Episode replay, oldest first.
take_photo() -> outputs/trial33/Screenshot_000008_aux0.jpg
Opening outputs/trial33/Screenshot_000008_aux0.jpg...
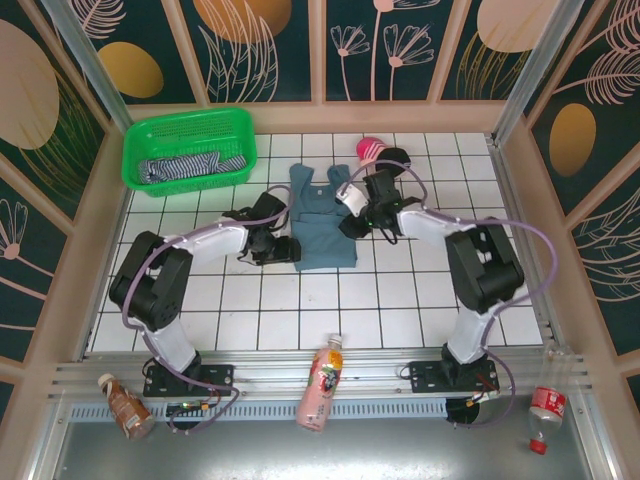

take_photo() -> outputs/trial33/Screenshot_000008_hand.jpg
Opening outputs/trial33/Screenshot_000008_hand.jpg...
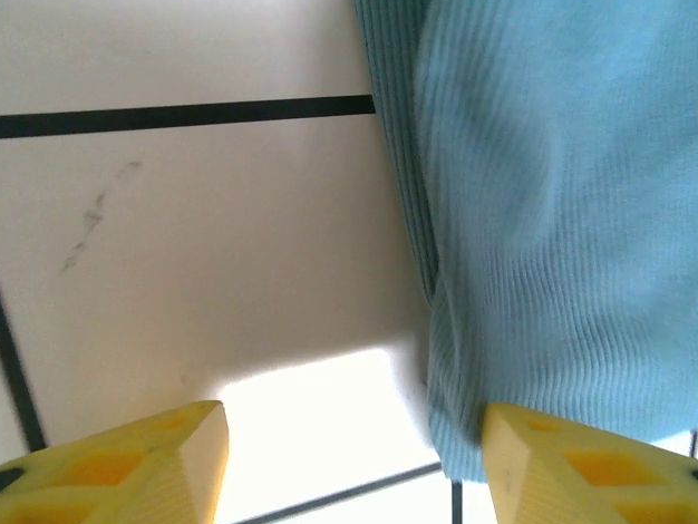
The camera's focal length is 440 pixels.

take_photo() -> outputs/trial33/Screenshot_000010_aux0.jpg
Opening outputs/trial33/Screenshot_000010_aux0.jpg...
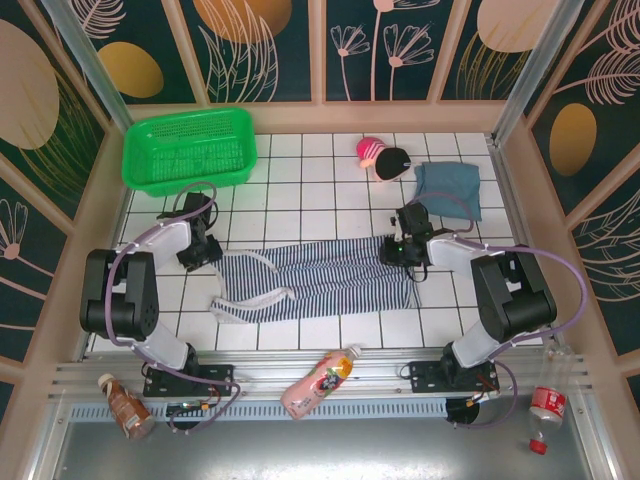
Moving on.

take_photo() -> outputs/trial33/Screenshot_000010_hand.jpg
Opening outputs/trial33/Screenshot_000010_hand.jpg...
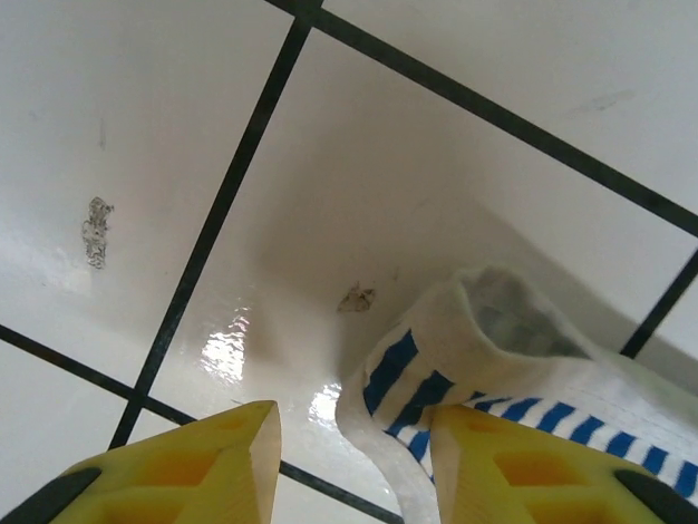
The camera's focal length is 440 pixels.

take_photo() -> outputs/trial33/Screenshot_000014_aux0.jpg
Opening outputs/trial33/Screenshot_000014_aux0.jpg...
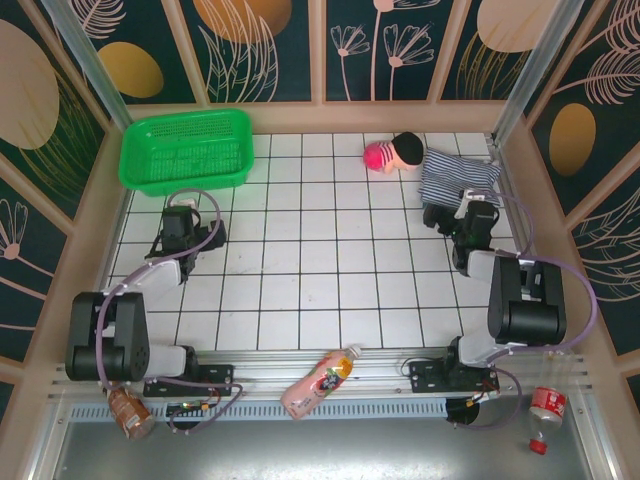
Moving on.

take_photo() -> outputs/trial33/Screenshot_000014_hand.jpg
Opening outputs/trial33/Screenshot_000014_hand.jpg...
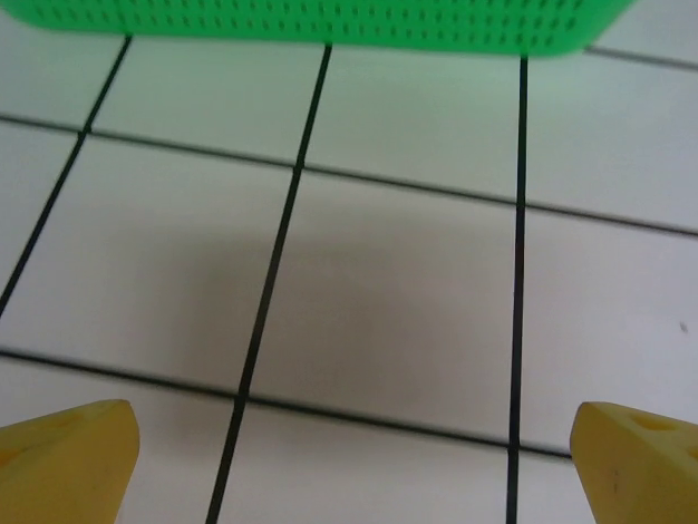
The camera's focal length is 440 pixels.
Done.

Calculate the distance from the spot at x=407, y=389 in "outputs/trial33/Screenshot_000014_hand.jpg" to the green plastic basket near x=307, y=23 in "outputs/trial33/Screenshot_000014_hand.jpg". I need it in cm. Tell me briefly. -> 16.9 centimeters or so.
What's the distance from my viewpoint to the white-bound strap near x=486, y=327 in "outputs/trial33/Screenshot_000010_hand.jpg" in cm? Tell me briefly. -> About 10.0 centimeters.
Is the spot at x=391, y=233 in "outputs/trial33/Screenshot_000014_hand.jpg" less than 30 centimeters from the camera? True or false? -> True.
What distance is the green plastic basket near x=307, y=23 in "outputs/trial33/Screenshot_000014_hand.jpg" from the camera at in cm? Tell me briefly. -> Close to 20.5 centimeters.
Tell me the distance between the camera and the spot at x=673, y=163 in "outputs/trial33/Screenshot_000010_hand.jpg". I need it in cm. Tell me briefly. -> Close to 9.2 centimeters.
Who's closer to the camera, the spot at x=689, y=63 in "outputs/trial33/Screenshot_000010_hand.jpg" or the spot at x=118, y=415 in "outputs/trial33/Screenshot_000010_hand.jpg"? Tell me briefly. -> The spot at x=689, y=63 in "outputs/trial33/Screenshot_000010_hand.jpg" is the nearer one.
